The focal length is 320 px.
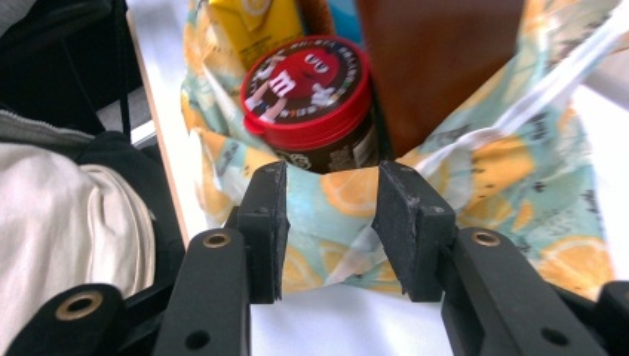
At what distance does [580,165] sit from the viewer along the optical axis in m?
0.171

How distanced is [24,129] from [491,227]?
420 millimetres

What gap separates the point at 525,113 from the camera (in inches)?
4.55

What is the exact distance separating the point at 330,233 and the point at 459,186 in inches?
2.21

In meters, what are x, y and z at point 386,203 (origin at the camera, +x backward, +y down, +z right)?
(-0.095, 0.008, 0.021)

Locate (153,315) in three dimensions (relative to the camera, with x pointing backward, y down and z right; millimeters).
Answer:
(-66, 28, -33)

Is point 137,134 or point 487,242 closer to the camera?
point 487,242

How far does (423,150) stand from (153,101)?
0.282 meters

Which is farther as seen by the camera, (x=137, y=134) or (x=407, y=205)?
(x=137, y=134)

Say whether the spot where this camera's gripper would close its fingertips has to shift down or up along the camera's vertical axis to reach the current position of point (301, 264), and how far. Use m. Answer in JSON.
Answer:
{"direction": "down", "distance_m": 0.032}

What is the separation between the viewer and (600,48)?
10.7 cm

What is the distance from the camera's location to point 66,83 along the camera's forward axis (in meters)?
0.421

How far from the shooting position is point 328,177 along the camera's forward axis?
0.136 m

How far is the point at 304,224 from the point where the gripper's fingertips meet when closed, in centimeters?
3.2

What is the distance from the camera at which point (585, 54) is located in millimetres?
108

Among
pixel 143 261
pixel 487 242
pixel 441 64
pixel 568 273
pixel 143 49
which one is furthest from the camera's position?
pixel 143 49

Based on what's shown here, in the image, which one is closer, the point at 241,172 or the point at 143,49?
the point at 241,172

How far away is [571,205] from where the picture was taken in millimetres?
156

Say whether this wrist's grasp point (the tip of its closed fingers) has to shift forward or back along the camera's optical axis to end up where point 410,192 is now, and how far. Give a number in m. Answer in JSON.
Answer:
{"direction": "back", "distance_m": 0.030}

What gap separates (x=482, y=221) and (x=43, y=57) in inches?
19.71

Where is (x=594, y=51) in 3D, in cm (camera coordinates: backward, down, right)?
(-10.8, -4.3, 9.4)

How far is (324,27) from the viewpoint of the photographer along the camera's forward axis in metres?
0.197

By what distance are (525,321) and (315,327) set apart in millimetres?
135

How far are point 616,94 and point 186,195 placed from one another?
0.939ft

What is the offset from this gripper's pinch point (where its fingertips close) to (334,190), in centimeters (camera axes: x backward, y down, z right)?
(-1.8, -0.1, 0.0)

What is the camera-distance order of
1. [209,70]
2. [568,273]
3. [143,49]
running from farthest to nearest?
[143,49]
[209,70]
[568,273]

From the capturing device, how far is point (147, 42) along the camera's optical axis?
383 millimetres
